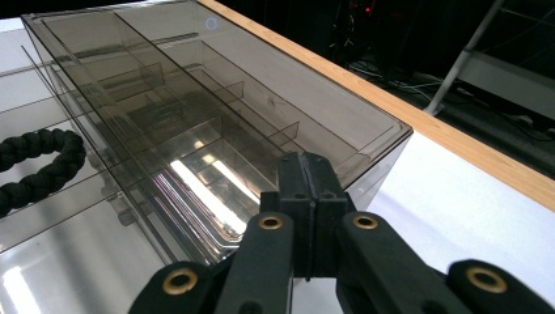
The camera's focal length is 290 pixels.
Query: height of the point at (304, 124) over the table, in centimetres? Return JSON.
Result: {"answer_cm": 5.9}
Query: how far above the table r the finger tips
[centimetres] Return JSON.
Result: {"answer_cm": 10.9}
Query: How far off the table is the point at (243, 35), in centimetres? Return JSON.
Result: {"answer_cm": 9.7}
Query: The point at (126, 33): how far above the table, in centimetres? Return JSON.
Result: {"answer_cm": 9.0}
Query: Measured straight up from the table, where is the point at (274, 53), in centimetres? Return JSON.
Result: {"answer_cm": 9.7}
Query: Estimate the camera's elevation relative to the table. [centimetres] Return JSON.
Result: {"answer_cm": 19.0}
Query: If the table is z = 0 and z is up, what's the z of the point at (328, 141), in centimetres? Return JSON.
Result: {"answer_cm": 5.9}
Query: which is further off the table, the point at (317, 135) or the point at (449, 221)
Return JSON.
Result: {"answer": "point at (317, 135)"}
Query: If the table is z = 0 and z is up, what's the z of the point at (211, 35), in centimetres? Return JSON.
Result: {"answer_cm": 8.1}
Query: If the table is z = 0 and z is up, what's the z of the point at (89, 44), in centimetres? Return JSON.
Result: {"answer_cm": 8.6}
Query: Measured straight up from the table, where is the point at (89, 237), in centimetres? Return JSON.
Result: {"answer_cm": 0.0}
